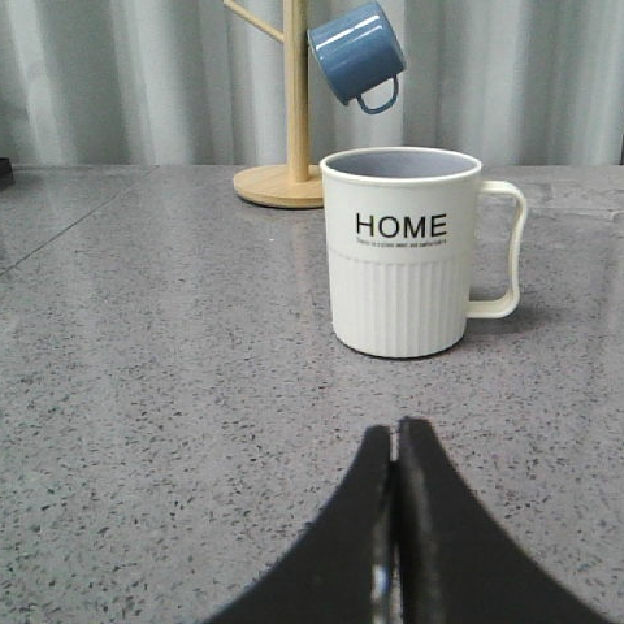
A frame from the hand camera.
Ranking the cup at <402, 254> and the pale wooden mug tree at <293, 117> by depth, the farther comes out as the pale wooden mug tree.
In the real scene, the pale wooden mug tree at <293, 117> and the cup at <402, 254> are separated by 347 mm, point to point.
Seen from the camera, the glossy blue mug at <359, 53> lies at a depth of 553 mm.
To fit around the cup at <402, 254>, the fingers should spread 103 mm.
